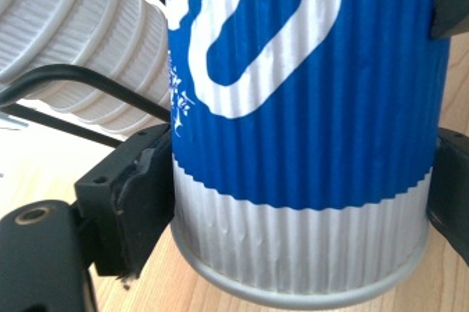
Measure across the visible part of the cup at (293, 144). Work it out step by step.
Physical span: about 5.8 cm
Endpoints: (172, 144), (436, 144)
Span in the image = 436 - 172 = 264 px
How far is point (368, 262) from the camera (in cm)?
6.2
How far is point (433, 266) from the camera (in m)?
0.142
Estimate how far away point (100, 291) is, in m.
0.239
